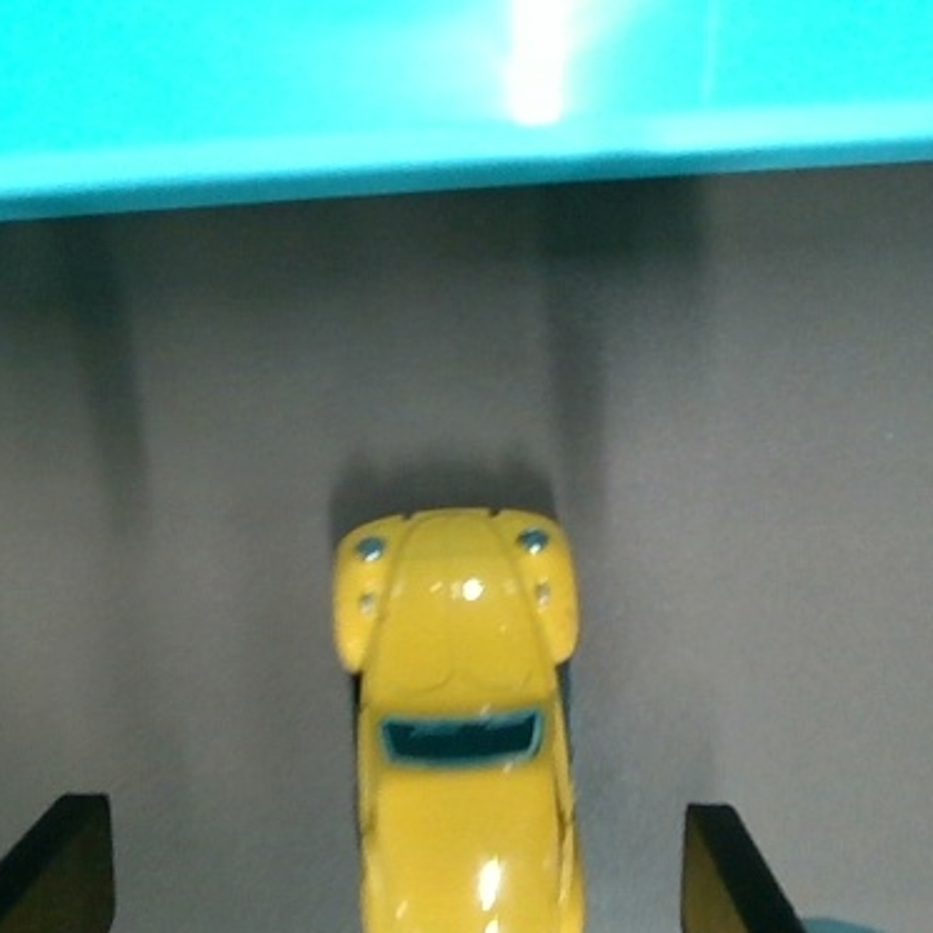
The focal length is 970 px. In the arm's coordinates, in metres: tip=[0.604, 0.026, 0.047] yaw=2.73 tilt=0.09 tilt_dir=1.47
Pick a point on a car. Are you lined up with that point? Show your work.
Car: at (458, 744)
Spot straight below the gripper: (400, 840)
Error right in the picture ≈ 0.011 m
Error up in the picture ≈ 0.016 m
Picture right, in the arm's axes = (cos(yaw), sin(yaw)) = (cos(2.73), sin(2.73)) = (-0.916, 0.400)
Picture up, in the arm's axes = (-sin(yaw), cos(yaw)) = (-0.400, -0.916)
Move = error right × picture right + error up × picture up = 0.011 × (-0.916, 0.400) + 0.016 × (-0.400, -0.916) = (-0.016, -0.010) m
New position = tip + move = (0.604, 0.026) + (-0.016, -0.010) = (0.588, 0.016) m
Length of the move = √((-0.016)² + (-0.010)²) = 0.019 m
Lined up (within 0.02 m)? 0.019 < 0.02, so yes
